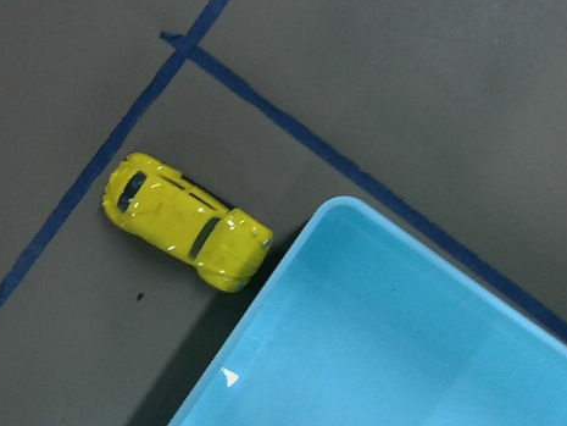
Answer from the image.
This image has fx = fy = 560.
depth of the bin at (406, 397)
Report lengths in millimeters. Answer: 363
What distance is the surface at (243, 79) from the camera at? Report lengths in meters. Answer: 0.353
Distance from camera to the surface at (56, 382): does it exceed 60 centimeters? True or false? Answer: false
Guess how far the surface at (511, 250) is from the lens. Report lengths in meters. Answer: 0.361
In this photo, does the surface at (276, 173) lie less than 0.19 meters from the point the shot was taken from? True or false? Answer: false
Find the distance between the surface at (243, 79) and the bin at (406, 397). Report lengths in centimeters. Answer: 22.7
